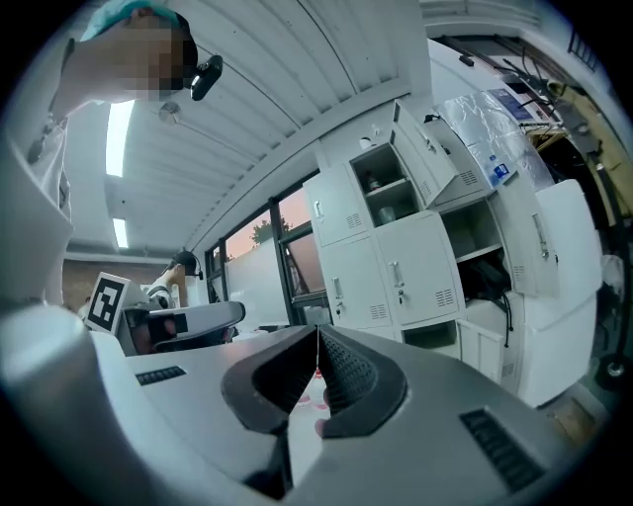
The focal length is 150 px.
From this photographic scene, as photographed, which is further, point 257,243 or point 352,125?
point 257,243

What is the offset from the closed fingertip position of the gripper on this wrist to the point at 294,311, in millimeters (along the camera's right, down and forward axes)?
(-267, 673, 1636)

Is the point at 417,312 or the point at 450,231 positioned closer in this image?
the point at 417,312

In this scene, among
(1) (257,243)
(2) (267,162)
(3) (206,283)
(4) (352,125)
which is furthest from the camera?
(3) (206,283)

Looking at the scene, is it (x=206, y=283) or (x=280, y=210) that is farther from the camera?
(x=206, y=283)

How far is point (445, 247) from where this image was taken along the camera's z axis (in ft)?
1.625

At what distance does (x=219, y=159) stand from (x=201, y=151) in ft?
0.800

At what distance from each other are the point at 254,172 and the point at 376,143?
1712mm

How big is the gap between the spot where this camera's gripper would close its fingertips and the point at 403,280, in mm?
601

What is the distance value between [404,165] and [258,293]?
2289 millimetres

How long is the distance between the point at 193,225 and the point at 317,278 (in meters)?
2.945

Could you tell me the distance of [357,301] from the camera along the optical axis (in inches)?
26.43

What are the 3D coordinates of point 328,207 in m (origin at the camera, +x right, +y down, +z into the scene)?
(0.066, -0.249, 0.798)

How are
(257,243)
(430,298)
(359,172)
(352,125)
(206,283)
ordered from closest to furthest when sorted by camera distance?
(430,298), (359,172), (352,125), (257,243), (206,283)

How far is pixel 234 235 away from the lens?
2729 mm

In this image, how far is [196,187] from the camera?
1771 mm

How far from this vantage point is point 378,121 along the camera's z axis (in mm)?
1098

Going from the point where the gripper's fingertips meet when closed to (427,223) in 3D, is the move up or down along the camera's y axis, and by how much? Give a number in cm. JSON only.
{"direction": "up", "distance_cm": 17.3}

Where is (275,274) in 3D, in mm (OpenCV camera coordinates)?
(-564, 300, 1991)

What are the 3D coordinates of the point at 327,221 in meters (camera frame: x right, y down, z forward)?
(0.060, -0.164, 0.794)

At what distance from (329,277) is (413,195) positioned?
65.3cm

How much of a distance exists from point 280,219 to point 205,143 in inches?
52.73

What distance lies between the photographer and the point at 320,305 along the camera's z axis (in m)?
1.622

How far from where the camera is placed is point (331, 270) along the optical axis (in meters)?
0.757

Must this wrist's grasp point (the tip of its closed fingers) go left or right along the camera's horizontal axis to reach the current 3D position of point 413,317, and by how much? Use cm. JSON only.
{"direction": "right", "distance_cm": 41.3}

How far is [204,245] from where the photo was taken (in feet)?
10.171

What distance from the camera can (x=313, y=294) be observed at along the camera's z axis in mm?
1649
